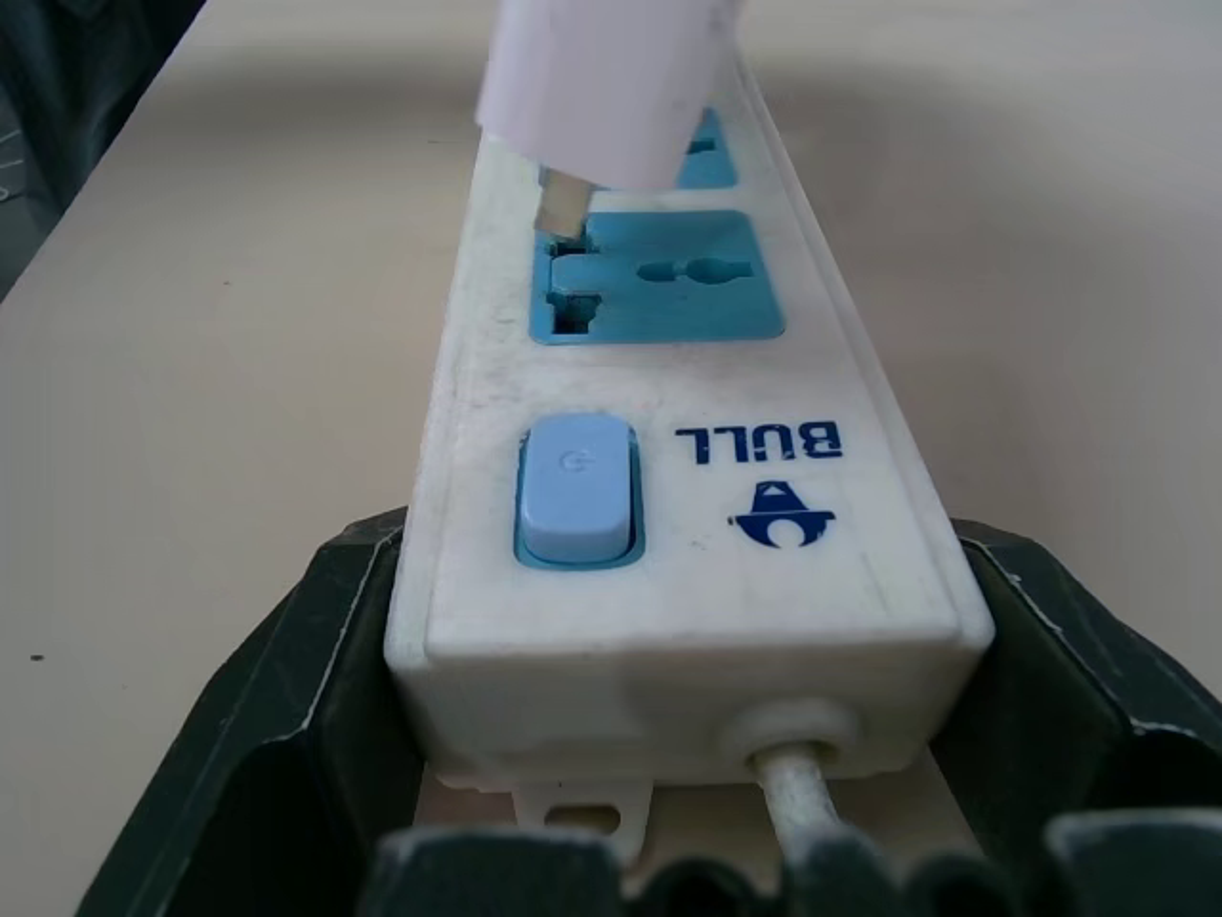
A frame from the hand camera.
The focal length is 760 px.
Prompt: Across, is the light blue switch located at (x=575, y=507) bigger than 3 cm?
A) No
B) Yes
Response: A

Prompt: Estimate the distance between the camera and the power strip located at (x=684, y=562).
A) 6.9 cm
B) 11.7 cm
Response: A

